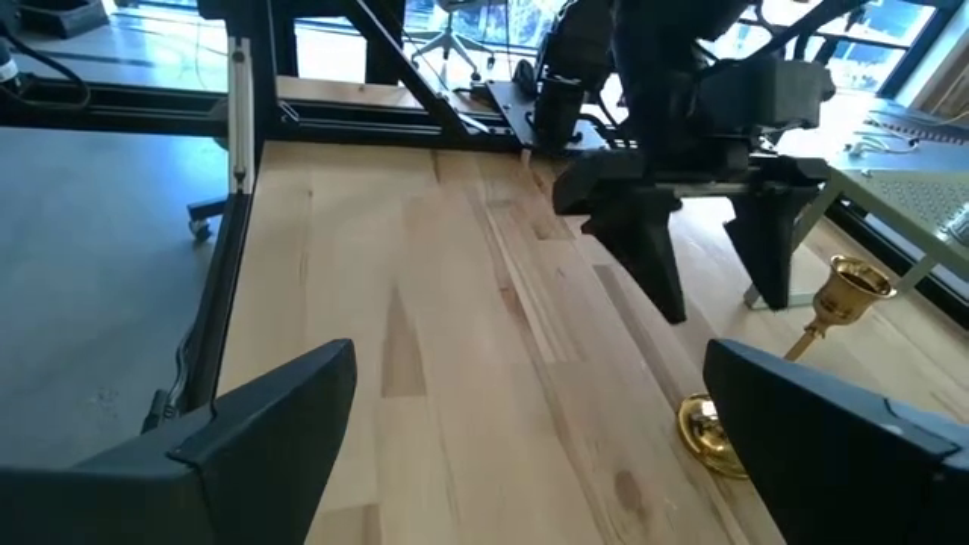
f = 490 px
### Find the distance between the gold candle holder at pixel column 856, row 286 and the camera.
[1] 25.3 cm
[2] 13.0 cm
1

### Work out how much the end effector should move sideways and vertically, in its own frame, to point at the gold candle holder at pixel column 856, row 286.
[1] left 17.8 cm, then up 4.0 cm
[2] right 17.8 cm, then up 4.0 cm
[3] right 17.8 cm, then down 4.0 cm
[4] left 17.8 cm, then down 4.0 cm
3

